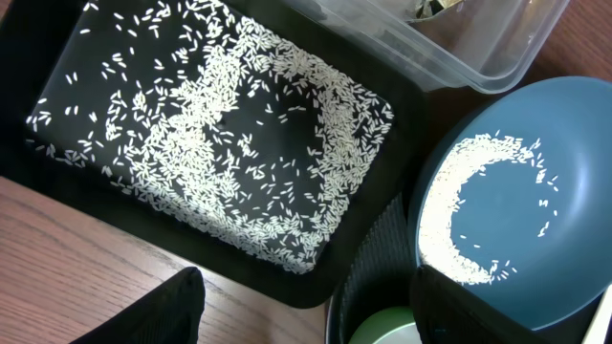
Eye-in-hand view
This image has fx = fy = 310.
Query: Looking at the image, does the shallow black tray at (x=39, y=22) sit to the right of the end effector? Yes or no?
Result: No
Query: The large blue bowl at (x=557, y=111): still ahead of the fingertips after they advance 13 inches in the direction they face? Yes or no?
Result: No
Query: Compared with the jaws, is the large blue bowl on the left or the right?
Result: right
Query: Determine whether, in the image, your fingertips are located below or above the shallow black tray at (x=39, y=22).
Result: Below
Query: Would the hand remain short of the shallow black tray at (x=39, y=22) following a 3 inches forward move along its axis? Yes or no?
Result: Yes
